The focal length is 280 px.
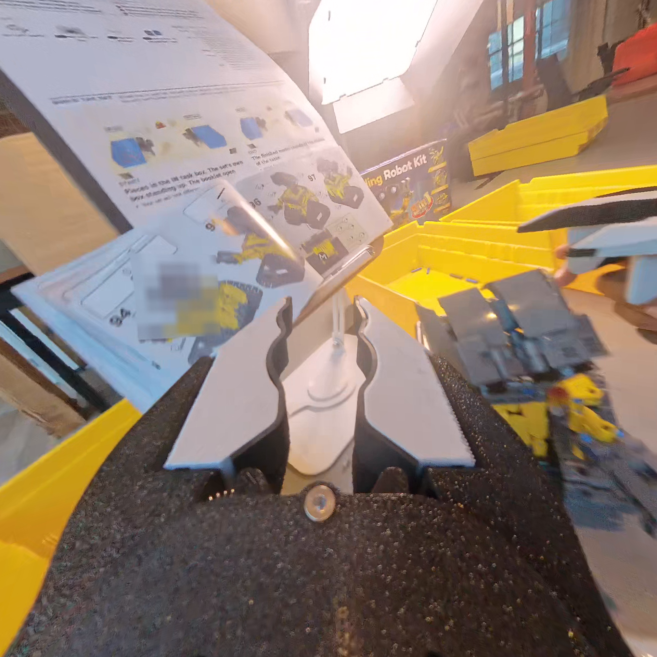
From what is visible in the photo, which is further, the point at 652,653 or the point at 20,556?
the point at 20,556

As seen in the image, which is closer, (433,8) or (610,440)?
(610,440)

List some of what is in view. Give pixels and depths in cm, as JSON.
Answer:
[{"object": "model", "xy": [515, 355], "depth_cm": 14.6}, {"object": "kit box", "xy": [409, 184], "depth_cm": 61.3}, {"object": "booklet stand", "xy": [320, 398], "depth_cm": 37.7}]

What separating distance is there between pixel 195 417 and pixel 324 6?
569 mm

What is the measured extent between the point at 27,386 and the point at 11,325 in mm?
710

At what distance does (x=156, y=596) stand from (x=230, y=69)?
1.475 feet

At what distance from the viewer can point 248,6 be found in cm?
249.3

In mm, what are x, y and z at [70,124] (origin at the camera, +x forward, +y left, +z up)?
(218, 203, 161)

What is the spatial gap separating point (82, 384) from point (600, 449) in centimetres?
208.0

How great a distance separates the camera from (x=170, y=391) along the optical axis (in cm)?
8.1

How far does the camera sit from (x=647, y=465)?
0.440 feet

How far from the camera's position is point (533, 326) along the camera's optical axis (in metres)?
0.15

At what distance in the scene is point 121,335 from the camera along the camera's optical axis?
184mm

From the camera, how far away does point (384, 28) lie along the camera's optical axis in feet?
1.55

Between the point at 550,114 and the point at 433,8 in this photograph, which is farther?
the point at 550,114

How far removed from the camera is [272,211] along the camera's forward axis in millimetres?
285

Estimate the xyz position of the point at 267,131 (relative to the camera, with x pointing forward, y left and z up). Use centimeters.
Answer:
(31.5, 7.0, 22.5)

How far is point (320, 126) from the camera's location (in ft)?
1.19
